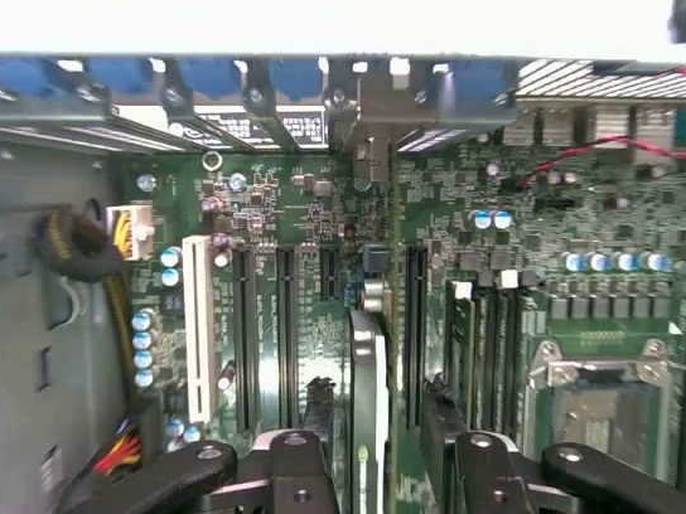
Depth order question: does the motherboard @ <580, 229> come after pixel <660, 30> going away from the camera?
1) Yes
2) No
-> 1)
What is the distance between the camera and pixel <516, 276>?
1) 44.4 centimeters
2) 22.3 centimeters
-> 2)
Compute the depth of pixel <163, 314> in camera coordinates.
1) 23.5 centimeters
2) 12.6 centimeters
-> 1)
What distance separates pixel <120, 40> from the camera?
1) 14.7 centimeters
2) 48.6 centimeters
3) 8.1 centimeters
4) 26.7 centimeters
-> 3)
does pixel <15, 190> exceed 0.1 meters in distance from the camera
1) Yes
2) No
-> 1)
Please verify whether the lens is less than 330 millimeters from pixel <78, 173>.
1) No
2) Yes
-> 2)
